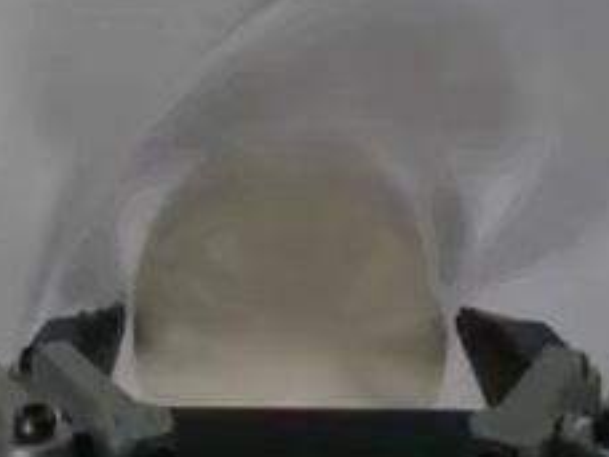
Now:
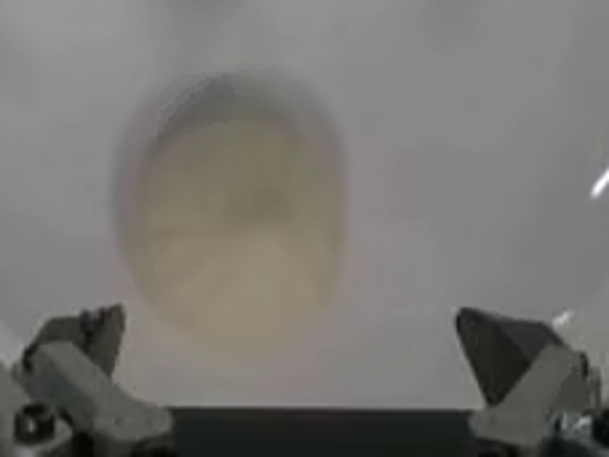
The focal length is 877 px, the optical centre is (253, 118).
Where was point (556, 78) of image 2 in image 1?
out of view
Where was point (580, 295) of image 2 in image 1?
out of view
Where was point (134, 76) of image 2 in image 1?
out of view
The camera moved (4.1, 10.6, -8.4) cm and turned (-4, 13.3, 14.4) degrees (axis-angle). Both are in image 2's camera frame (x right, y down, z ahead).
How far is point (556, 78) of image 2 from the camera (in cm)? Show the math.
Match in image 1: out of view, so can't triangulate
Estimated depth ~ 37.2 cm
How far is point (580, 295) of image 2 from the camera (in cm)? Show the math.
Match in image 1: out of view, so can't triangulate
Estimated depth ~ 37.3 cm
